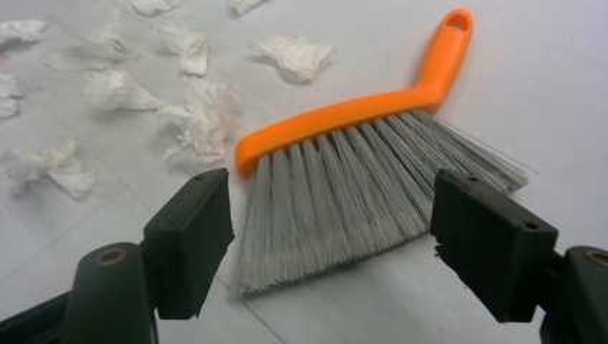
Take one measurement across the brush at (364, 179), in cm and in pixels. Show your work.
Physical size ~ 7.7 cm
Endpoints: (329, 106), (397, 246)
Apparent size = sqrt((397 - 329)**2 + (246 - 106)**2) = 156 px
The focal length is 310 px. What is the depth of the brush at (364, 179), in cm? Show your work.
Distance = focal length * physical size / apparent size = 310 * 7.7 / 156 = 15.3 cm
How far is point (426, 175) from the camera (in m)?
0.143
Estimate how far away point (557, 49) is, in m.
0.226
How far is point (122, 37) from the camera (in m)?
0.227
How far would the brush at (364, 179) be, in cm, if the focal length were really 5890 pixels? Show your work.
Distance = focal length * physical size / apparent size = 5890 * 7.7 / 156 = 290.7 cm
